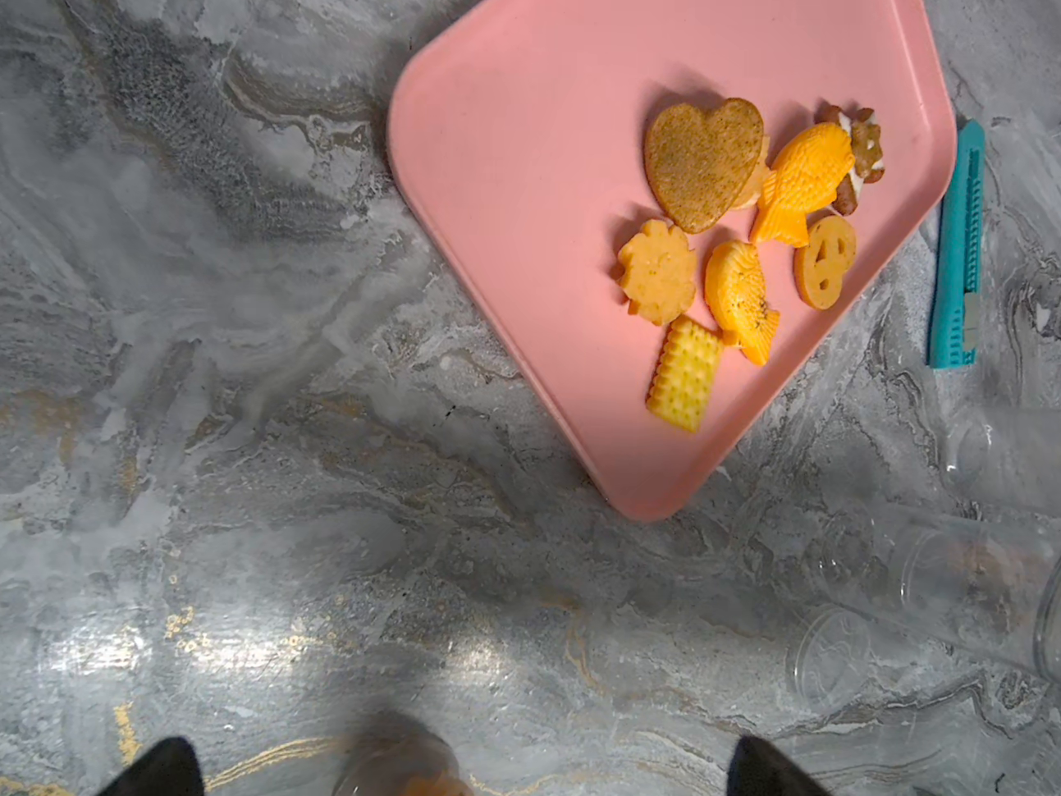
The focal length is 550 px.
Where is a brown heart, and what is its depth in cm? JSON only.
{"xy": [701, 148], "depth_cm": 24.4}
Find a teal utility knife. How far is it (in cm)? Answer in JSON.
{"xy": [952, 332], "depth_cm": 35.2}
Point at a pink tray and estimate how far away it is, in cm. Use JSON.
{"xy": [525, 103], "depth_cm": 22.9}
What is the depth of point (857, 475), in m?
0.35
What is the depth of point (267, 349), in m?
0.21
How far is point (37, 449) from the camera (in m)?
0.18
